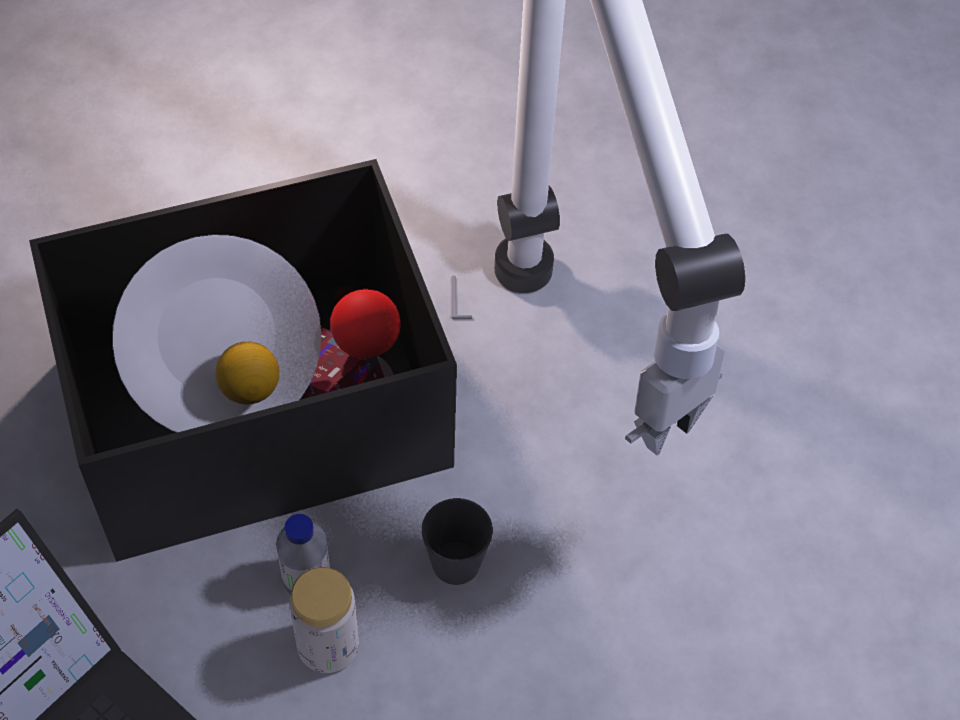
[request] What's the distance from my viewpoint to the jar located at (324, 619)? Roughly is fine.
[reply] 1.5 m
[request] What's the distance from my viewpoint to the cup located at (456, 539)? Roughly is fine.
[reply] 1.7 m
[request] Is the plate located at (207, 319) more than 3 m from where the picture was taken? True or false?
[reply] False
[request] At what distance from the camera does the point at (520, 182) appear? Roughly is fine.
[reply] 1.8 m
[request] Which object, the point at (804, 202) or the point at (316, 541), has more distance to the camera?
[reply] The point at (804, 202)
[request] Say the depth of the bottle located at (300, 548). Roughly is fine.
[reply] 1.6 m
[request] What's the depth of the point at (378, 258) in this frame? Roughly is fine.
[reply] 1.9 m
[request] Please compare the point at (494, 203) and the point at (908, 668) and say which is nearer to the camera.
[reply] The point at (908, 668)
